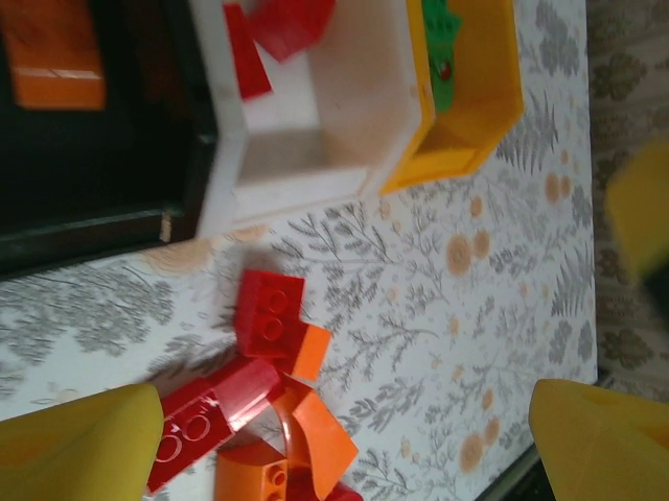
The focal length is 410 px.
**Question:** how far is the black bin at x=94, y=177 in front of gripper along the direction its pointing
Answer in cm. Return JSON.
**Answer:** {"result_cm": 11.8}

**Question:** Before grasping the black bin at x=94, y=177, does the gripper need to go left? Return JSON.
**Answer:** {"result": true}

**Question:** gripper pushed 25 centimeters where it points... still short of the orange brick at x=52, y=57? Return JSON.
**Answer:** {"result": false}

